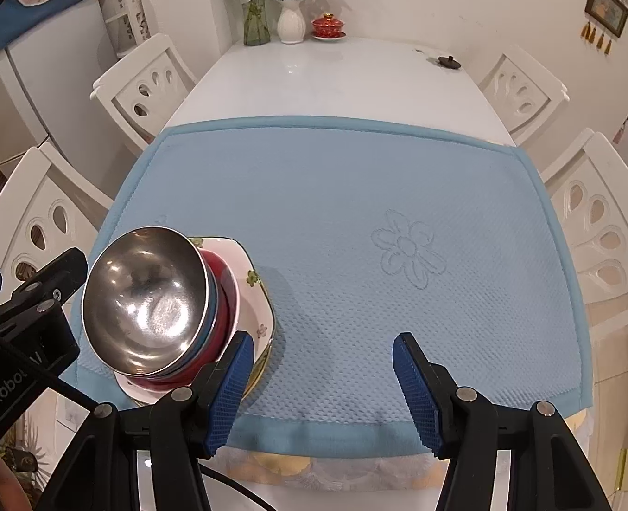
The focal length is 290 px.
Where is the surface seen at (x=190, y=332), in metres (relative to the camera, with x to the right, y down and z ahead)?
(-0.091, 0.056, 0.190)

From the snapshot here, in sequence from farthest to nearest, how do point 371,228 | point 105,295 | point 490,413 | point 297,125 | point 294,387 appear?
point 297,125
point 371,228
point 294,387
point 105,295
point 490,413

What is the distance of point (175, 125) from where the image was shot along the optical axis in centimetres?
51.0

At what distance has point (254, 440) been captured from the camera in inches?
9.13

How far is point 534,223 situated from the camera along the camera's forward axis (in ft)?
1.164

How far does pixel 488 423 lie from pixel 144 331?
0.232m

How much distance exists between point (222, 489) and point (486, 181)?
0.562 metres

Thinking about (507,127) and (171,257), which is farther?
(507,127)

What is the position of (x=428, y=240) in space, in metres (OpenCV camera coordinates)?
(0.147, -0.020, 0.345)

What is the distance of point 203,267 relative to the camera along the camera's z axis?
188mm

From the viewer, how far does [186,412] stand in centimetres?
6.8

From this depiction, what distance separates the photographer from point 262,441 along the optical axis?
0.232 meters

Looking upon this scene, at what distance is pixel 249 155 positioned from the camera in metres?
0.425

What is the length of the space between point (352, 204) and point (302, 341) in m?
0.192

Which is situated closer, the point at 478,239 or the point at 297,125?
the point at 478,239

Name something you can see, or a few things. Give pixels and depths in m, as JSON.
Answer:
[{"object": "white table", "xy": [340, 75], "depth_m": 0.596}, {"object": "red bowl", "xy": [225, 288], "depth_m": 0.211}, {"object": "white floral plate", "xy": [257, 279], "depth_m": 0.270}, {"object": "steel bowl", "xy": [146, 302], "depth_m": 0.203}, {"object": "small dark lid", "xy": [449, 61], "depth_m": 0.667}, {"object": "red lidded cup", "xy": [329, 26], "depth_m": 0.685}]

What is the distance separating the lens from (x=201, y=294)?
7.55 inches

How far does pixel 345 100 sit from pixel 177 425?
1.982 ft
